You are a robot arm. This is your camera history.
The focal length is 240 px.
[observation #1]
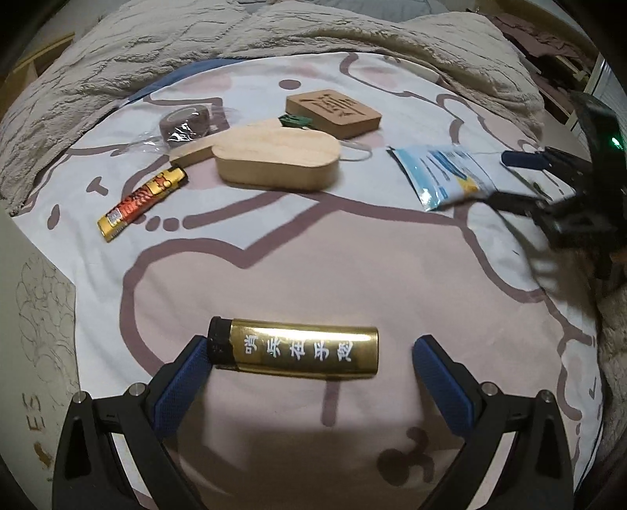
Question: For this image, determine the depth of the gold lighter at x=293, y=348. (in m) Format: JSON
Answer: {"result_m": 0.103}

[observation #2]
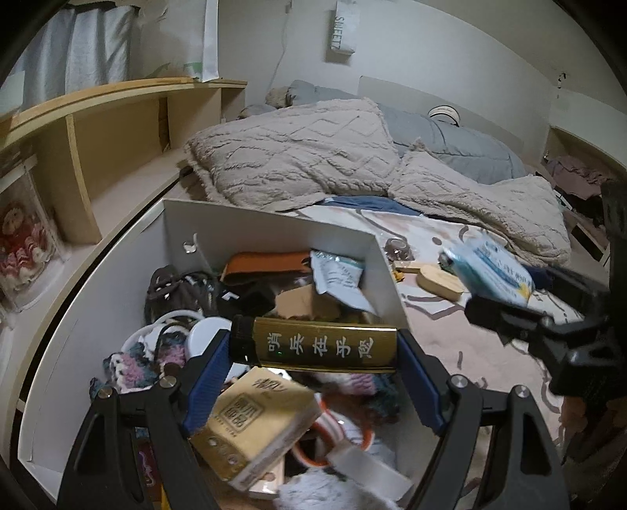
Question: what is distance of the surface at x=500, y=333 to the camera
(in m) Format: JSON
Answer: {"result_m": 0.094}

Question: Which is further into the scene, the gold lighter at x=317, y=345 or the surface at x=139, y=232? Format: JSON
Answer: {"result": "surface at x=139, y=232"}

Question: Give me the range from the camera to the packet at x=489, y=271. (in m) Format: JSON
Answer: {"result_m": 0.120}

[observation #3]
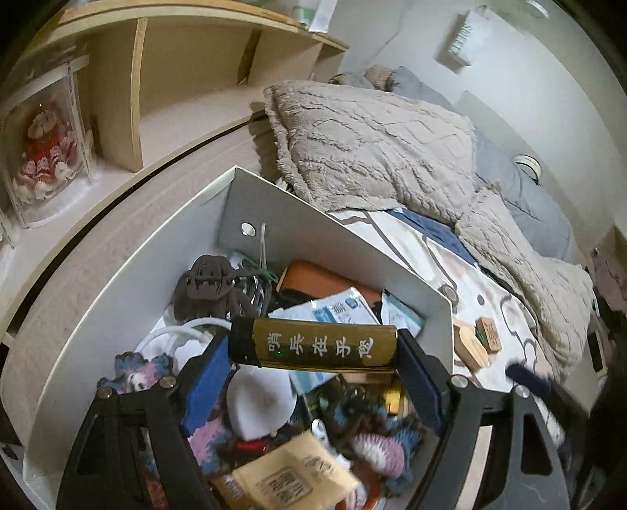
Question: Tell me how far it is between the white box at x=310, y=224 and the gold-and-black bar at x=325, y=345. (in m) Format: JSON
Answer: {"result_m": 0.139}

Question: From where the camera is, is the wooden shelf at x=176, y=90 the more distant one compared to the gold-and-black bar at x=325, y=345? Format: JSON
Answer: {"result": true}

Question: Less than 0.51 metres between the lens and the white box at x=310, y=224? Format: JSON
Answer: {"result": true}

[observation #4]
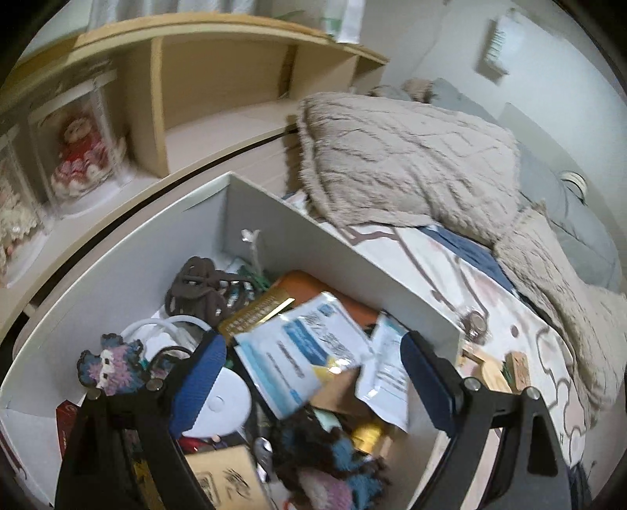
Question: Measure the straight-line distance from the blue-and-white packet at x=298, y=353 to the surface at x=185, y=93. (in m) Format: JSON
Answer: {"result_m": 0.684}

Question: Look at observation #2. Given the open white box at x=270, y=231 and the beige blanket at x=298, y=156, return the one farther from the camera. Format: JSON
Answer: {"result": "beige blanket"}

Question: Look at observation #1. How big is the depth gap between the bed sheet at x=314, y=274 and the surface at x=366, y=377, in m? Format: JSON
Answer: {"result_m": 0.024}

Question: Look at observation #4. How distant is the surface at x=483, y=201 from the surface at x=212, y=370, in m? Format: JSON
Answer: {"result_m": 0.627}

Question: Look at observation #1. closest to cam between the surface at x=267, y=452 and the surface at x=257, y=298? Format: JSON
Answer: {"result": "surface at x=267, y=452"}

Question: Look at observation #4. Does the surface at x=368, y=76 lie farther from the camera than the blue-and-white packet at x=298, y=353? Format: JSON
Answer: {"result": true}

